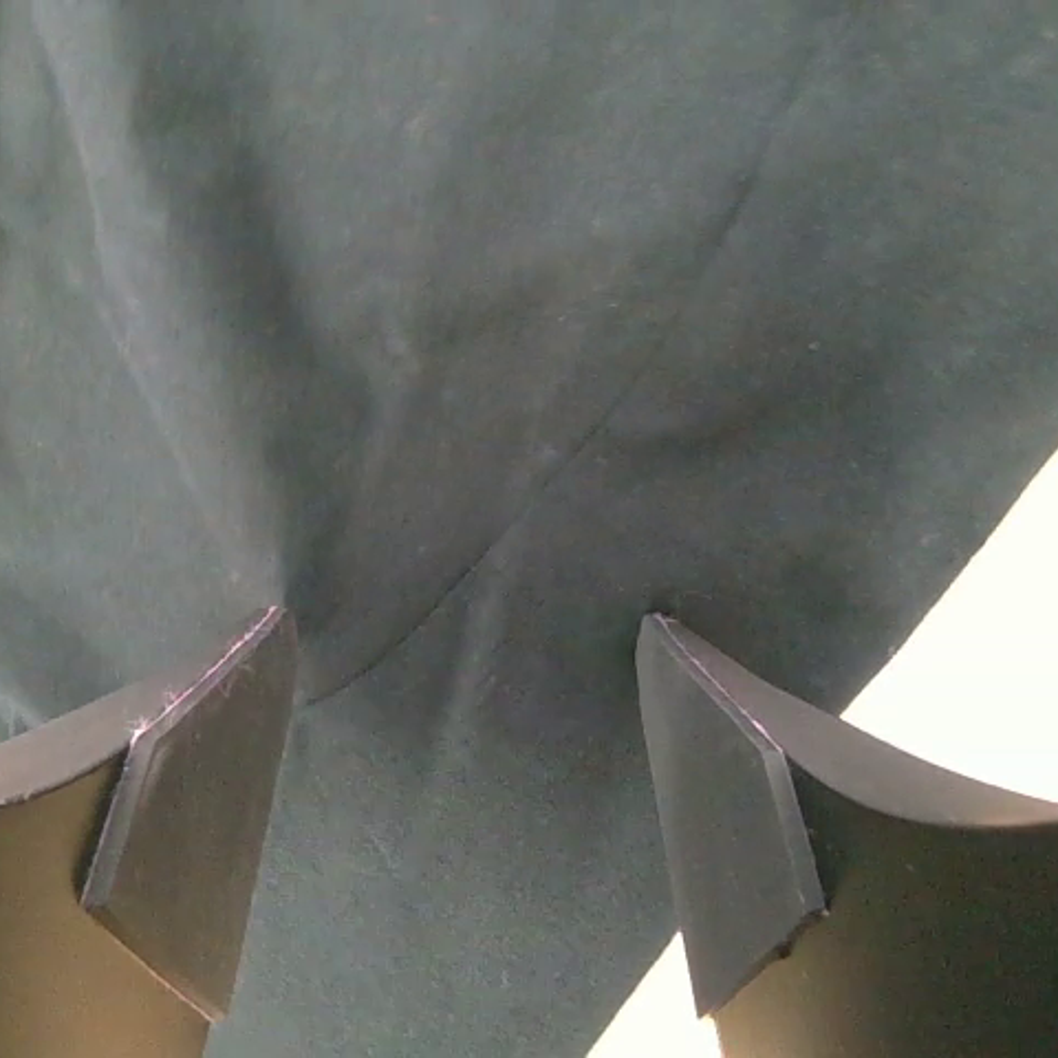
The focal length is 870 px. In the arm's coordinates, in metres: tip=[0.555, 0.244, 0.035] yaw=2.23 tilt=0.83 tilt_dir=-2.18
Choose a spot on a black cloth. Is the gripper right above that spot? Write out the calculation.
Black cloth: at (477, 331)
Going straight down, the gripper lands at: (472, 625)
Offset right in the image: about 0.003 m
Offset up in the image: about 0.051 m
Image right, in the arm's axes = (cos(yaw), sin(yaw)) = (cos(2.23), sin(2.23)) = (-0.612, 0.790)
Image up, in the arm's axes = (-sin(yaw), cos(yaw)) = (-0.790, -0.612)
Move = offset right * image right + offset up * image up = 0.003 * (-0.612, 0.790) + 0.051 * (-0.790, -0.612) = (-0.042, -0.029) m
Goal = tip + move = (0.555, 0.244) + (-0.042, -0.029) = (0.513, 0.215) m
Length of the move = sqrt((-0.042)^2 + (-0.029)^2) = 0.051 m
Lined up (within 0.02 m)? 0.051 >= 0.02, so no
